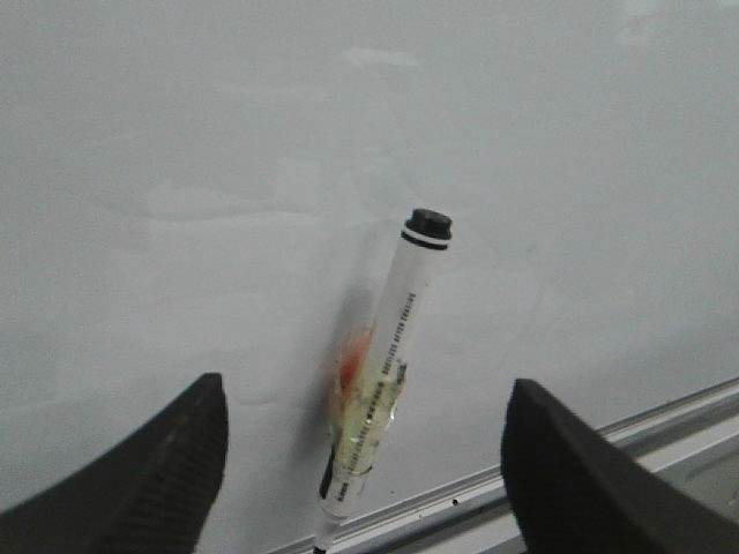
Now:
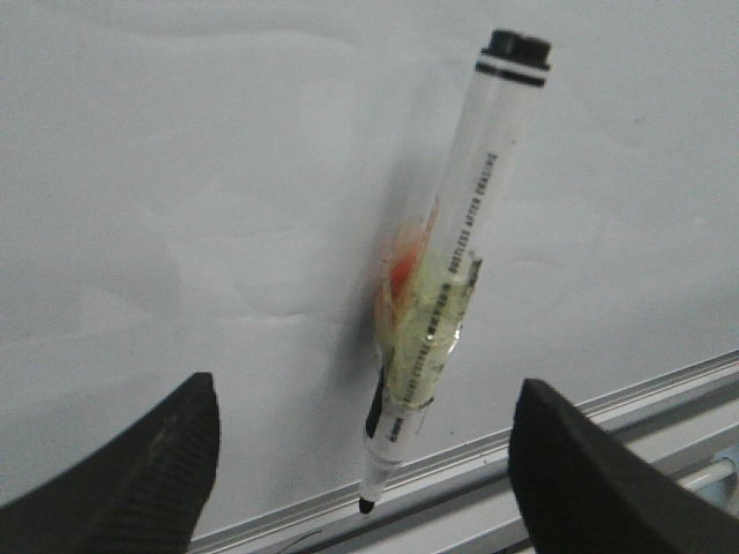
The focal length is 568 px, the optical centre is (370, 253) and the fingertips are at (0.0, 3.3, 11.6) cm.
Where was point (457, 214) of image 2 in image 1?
[388, 333]
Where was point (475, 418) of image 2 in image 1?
[411, 479]
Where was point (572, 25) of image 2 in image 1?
[475, 192]
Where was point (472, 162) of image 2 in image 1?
[398, 298]
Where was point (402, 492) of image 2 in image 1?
[347, 544]
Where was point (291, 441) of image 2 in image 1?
[259, 503]
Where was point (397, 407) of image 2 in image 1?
[344, 475]
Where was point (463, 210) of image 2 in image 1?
[392, 331]
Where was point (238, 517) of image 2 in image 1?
out of view
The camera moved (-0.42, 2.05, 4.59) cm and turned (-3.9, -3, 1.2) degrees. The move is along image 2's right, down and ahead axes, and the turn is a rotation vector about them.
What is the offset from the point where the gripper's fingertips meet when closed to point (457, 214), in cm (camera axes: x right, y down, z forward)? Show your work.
Same point in image 1: (388, 333)
Lens distortion: small
Without the rotation = (388, 333) rotated by (3.9, 3, -1.2) degrees = (419, 293)
Disparity in y = 293 - 214 = 79 px
Pixels from centre = 293 - 253 = 40 px
Depth = (focal length × move down - pixels from centre × move ahead) / disparity = (568 × 2.05 - 40 × 4.59) / 79 = (1164.4 - 183.6) / 79 = 980.8 / 79 = 12.4 cm
Right of the camera = (x - centre x) × depth / focal length = (457 - 370) × 12.4 / 568 = 1.9 cm
Down from the camera = (y - centre y) × depth / focal length = (214 - 253) × 12.4 / 568 = -0.9 cm
Offset = (right, down, depth) - fingertips = (1.9, -0.9, 12.4) - (0.0, 3.3, 11.6) = (1.9, -4.2, 0.8) cm
Between the fingers? no
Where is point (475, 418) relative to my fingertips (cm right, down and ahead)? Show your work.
Same point in image 1: (411, 479)
Lens distortion: small
Without the rotation = (411, 479) rotated by (3.9, 3, -1.2) degrees = (444, 435)
Disparity in x = 444 - 475 = -31 px
Pixels from centre = 444 - 370 = 74 px
Depth = (focal length × move right - pixels from centre × move ahead) / disparity = (568 × (-0.42) - 74 × 4.59) / (-31) = (-238.56 - 339.66) / (-31) = -578.22 / (-31) = 18.7 cm
Right of the camera = (x - centre x) × depth / focal length = (475 - 370) × 18.7 / 568 = 3.5 cm
Down from the camera = (y - centre y) × depth / focal length = (418 - 253) × 18.7 / 568 = 5.4 cm
Offset = (right, down, depth) - fingertips = (3.5, 5.4, 18.7) - (0.0, 3.3, 11.6) = (3.5, 2.1, 7.1) cm
Between the fingers? no
